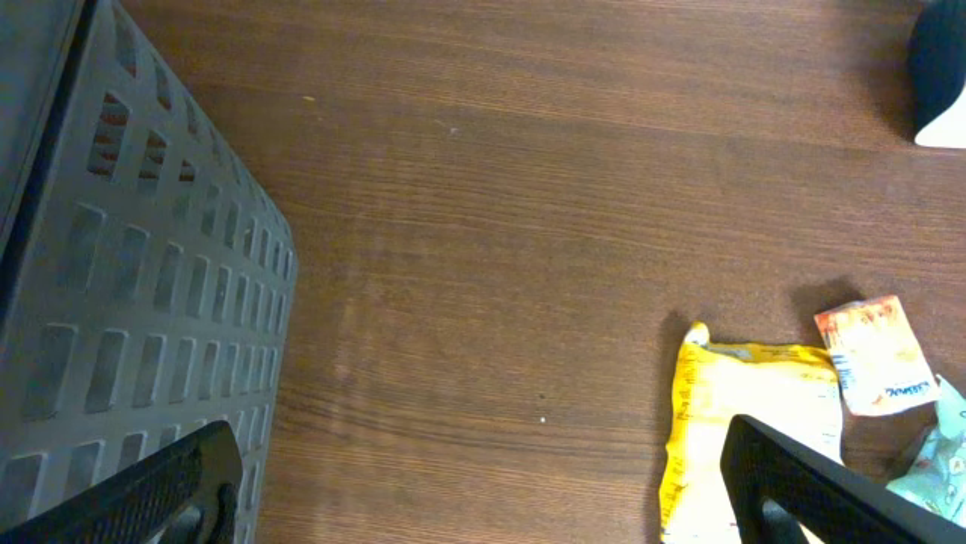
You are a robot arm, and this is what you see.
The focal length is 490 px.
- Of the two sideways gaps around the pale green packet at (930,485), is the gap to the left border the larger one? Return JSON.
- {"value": "yes"}
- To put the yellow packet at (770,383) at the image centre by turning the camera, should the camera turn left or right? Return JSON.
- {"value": "right"}
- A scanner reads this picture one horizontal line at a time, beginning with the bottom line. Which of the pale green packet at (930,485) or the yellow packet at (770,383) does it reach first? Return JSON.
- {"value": "the pale green packet"}
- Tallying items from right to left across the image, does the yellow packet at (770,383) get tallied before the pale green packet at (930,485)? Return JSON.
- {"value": "no"}
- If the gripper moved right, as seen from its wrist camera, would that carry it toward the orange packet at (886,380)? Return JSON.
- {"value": "yes"}
